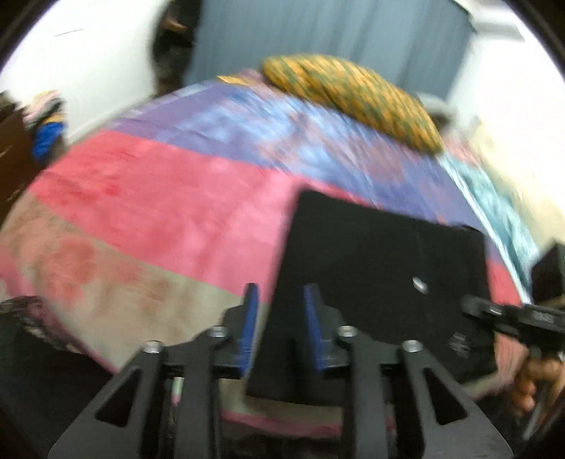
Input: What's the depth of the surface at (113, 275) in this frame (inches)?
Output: 6 in
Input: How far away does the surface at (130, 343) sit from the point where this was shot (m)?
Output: 0.13 m
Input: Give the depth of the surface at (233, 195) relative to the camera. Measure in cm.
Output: 30 cm
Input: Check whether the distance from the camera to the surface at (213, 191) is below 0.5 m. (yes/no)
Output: yes
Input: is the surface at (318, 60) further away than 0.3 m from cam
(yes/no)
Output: yes
